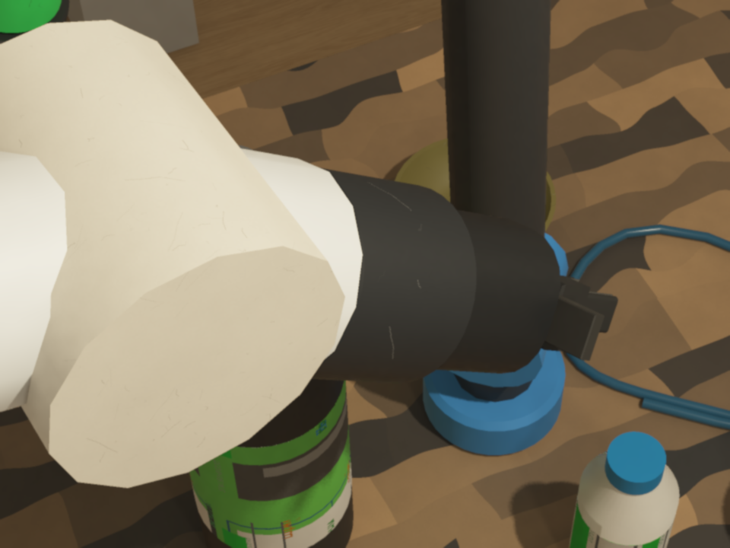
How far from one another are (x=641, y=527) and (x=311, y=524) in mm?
174

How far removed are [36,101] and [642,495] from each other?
452 millimetres

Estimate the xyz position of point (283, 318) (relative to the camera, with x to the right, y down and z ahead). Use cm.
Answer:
(-2.5, 1.3, 49.0)

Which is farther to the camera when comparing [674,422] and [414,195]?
[674,422]

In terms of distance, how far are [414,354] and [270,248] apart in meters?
0.124

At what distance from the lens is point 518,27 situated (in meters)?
0.706

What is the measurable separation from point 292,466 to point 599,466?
0.163m

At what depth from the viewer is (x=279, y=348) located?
500 millimetres

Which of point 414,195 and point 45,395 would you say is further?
point 414,195

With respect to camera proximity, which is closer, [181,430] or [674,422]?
[181,430]

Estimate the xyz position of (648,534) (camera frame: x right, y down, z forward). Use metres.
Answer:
(0.147, 0.135, 0.841)

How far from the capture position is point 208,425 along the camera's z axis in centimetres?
50.9

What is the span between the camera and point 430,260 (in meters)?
0.562

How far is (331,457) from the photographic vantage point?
0.832 metres

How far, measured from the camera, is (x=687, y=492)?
3.096 feet

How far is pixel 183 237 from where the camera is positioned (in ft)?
1.487

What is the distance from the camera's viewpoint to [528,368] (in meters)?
0.886
